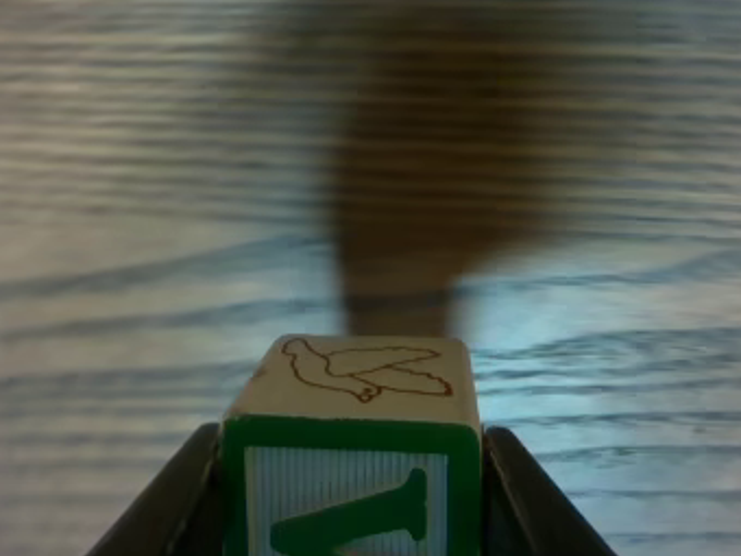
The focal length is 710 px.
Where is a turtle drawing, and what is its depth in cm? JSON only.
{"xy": [360, 371], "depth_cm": 9.2}
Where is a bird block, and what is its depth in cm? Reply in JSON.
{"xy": [349, 428], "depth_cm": 7.7}
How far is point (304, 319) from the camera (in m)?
0.131
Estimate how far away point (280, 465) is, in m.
0.079
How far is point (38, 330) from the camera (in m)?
0.143
